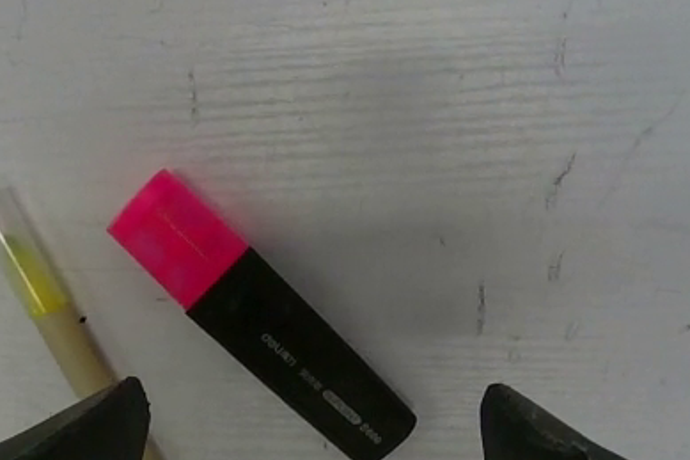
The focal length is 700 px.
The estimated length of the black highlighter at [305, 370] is 10 cm.
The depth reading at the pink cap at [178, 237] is 19 cm.
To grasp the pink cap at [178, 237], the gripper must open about 3 cm.
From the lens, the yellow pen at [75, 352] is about 22 cm away.
